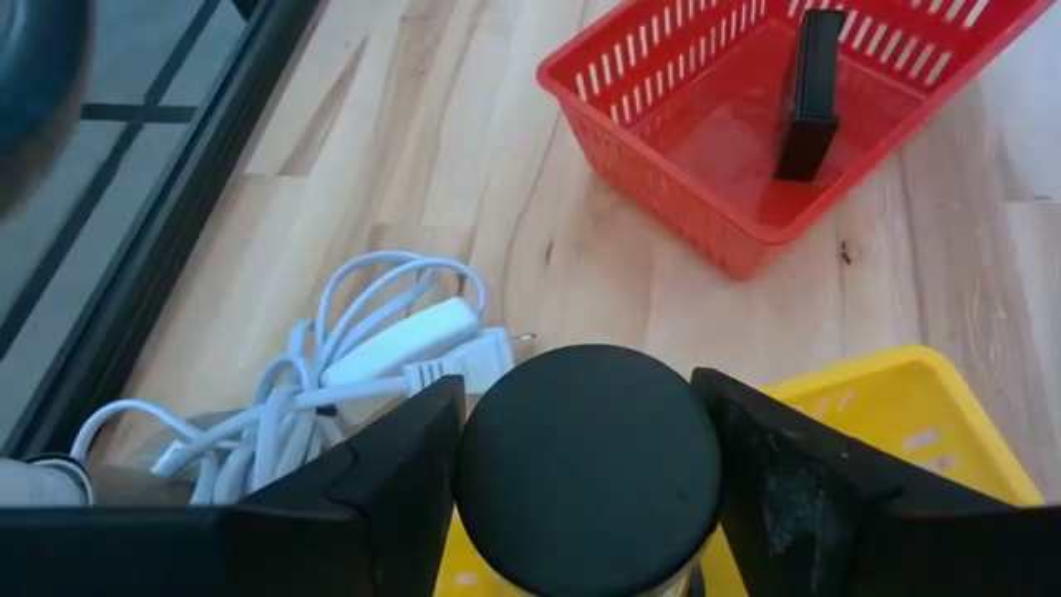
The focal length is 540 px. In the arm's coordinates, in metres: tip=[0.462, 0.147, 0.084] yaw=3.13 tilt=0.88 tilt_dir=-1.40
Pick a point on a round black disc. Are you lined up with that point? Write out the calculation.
Round black disc: at (589, 465)
Where the gripper would land if it went straight down: (583, 397)
Error right in the image: about 0.002 m
Error up in the image: about -0.017 m
Image right, in the arm's axes = (cos(yaw), sin(yaw)) = (cos(3.13), sin(3.13)) = (-1.000, 0.012)
Image up, in the arm's axes = (-sin(yaw), cos(yaw)) = (-0.012, -1.000)
Move = error right * image right + error up * image up = 0.002 * (-1.000, 0.012) + (-0.017) * (-0.012, -1.000) = (-0.002, 0.017) m
Target = tip + move = (0.462, 0.147) + (-0.002, 0.017) = (0.460, 0.164) m
Distance to move = sqrt((-0.002)^2 + 0.017^2) = 0.017 m
Lined up (within 0.02 m)? 0.017 < 0.02, so yes
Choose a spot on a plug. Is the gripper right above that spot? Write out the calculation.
Plug: at (479, 357)
Where the gripper would land if it went straight down: (583, 397)
Error right in the image: about -0.043 m
Error up in the image: about 0.038 m
Image right, in the arm's axes = (cos(yaw), sin(yaw)) = (cos(3.13), sin(3.13)) = (-1.000, 0.012)
Image up, in the arm's axes = (-sin(yaw), cos(yaw)) = (-0.012, -1.000)
Move = error right * image right + error up * image up = -0.043 * (-1.000, 0.012) + 0.038 * (-0.012, -1.000) = (0.043, -0.039) m
Target = tip + move = (0.462, 0.147) + (0.043, -0.039) = (0.505, 0.108) m
Distance to move = sqrt(0.043^2 + (-0.039)^2) = 0.058 m
Lined up (within 0.02 m)? 0.058 >= 0.02, so no
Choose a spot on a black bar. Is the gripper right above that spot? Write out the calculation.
Black bar: at (813, 90)
Where the gripper would land if it went straight down: (583, 397)
Error right in the image: about 0.085 m
Error up in the image: about 0.131 m
Image right, in the arm's axes = (cos(yaw), sin(yaw)) = (cos(3.13), sin(3.13)) = (-1.000, 0.012)
Image up, in the arm's axes = (-sin(yaw), cos(yaw)) = (-0.012, -1.000)
Move = error right * image right + error up * image up = 0.085 * (-1.000, 0.012) + 0.131 * (-0.012, -1.000) = (-0.087, -0.130) m
Target = tip + move = (0.462, 0.147) + (-0.087, -0.130) = (0.375, 0.017) m
Distance to move = sqrt((-0.087)^2 + (-0.130)^2) = 0.156 m
Lined up (within 0.02 m)? 0.156 >= 0.02, so no
